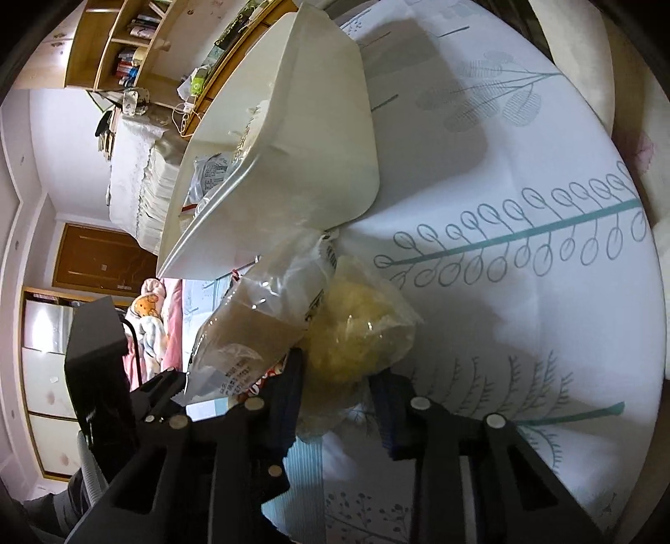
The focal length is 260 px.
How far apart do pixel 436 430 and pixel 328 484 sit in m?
0.133

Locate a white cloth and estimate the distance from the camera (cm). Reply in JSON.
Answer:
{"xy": [523, 188], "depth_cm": 8.9}

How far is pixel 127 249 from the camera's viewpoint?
257.5 centimetres

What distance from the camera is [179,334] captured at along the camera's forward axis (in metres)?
0.952

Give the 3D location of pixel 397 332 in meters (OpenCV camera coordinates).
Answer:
(0.022, 0.016, 0.092)

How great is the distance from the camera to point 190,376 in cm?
12.2

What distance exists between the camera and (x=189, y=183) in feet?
1.066

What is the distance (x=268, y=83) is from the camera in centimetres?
23.9

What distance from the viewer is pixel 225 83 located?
0.227 meters

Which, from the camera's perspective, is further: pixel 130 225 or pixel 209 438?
pixel 130 225

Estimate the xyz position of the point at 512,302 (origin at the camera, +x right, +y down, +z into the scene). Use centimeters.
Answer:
(7.6, 0.6, 9.1)

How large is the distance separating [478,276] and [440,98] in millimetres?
117

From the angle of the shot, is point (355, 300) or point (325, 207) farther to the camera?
point (325, 207)

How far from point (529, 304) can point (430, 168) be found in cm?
8.8

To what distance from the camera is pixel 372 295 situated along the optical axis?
100mm

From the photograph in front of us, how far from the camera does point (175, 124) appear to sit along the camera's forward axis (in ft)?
3.539

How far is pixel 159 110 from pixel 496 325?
1818 millimetres

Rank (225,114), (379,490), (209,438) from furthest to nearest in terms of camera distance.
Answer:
(225,114) > (379,490) > (209,438)
